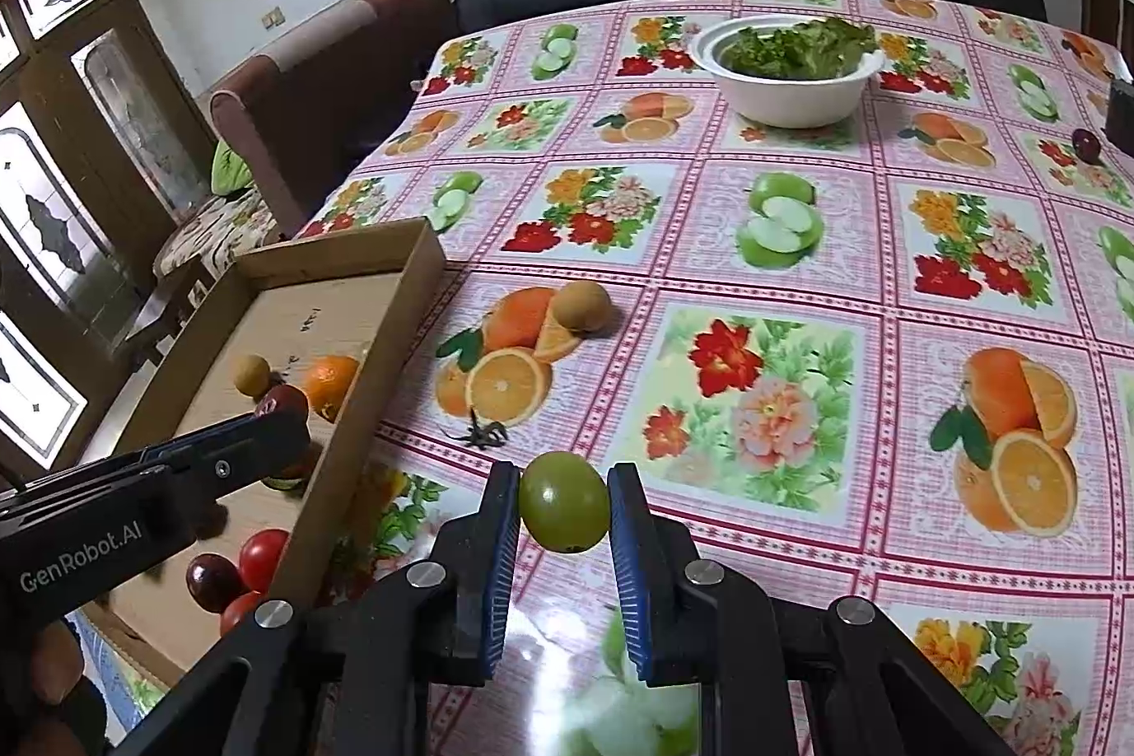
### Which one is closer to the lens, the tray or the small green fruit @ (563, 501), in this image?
small green fruit

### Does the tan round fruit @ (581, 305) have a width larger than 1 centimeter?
yes

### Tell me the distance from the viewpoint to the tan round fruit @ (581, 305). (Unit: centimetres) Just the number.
23.8

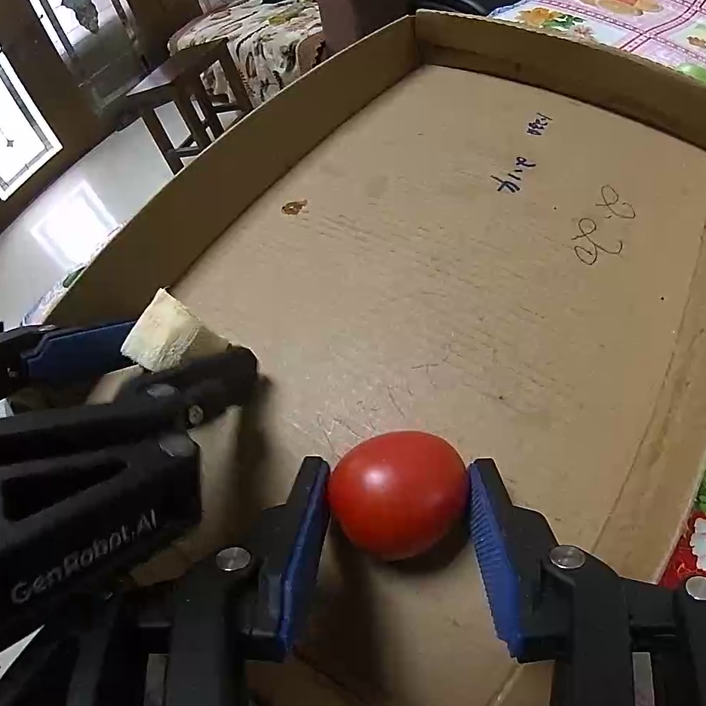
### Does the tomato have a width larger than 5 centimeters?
no

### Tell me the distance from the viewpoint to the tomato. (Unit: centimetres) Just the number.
10.3

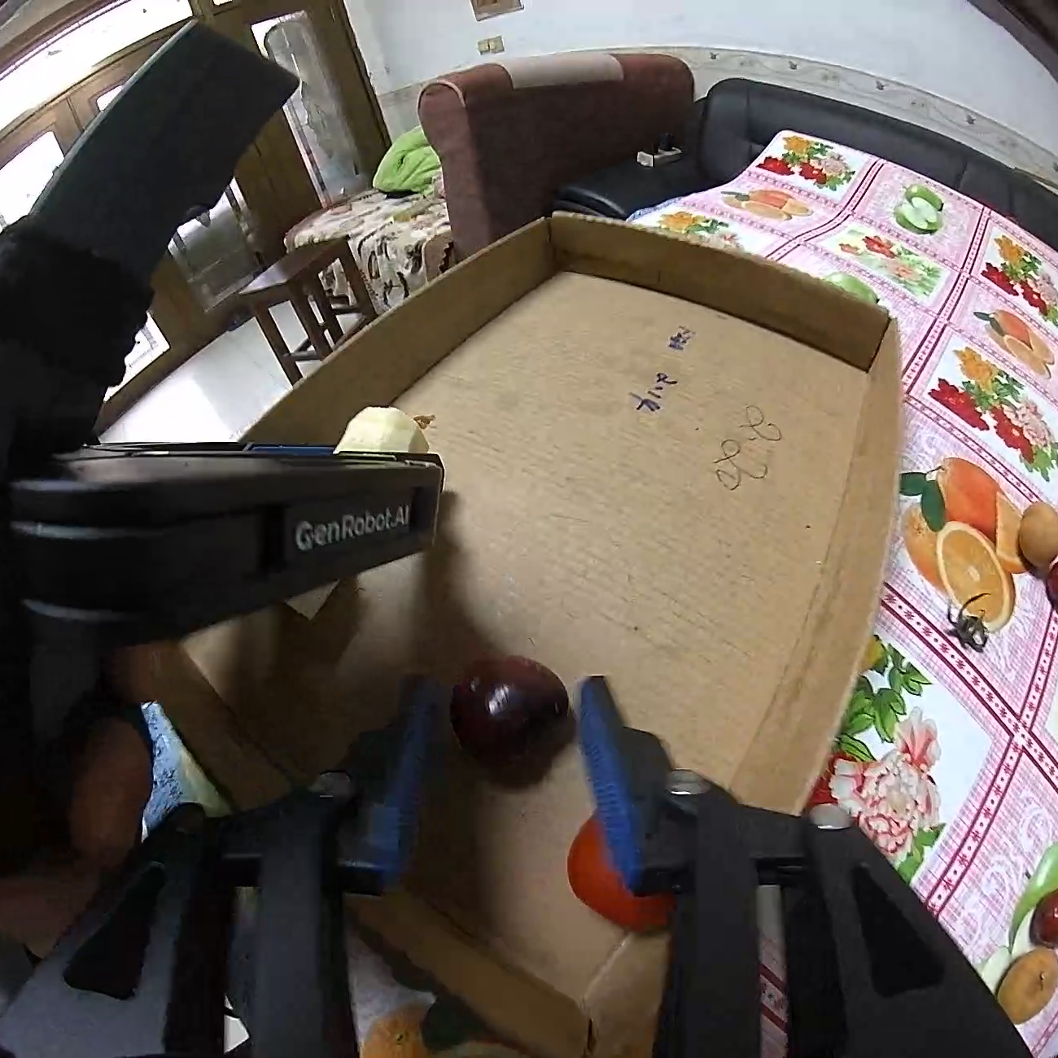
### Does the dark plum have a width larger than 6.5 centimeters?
no

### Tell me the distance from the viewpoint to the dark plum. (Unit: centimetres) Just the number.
11.7

